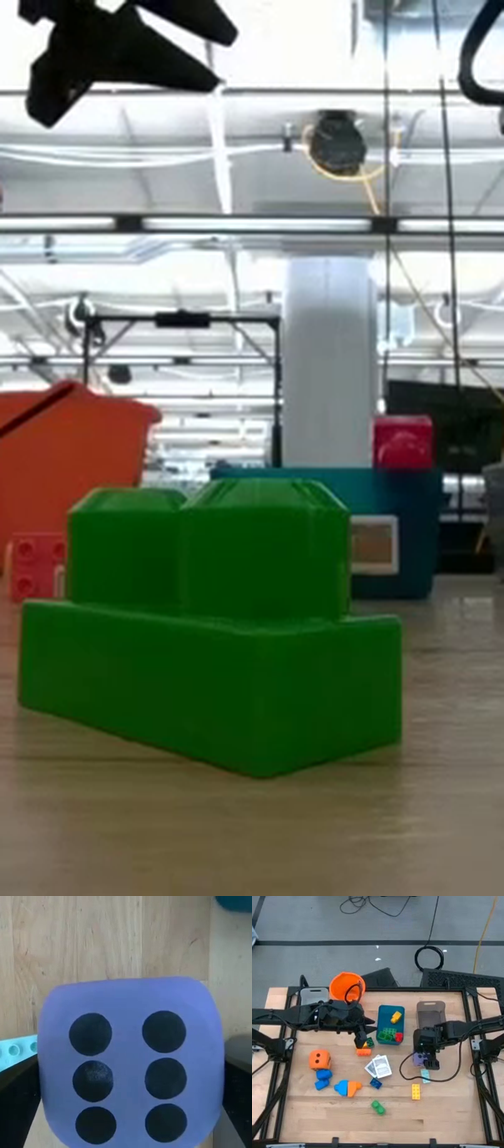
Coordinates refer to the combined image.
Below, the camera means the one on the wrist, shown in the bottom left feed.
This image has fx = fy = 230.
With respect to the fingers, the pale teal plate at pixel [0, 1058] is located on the left.
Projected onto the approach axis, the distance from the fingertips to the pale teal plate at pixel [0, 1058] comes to 4.7 cm.
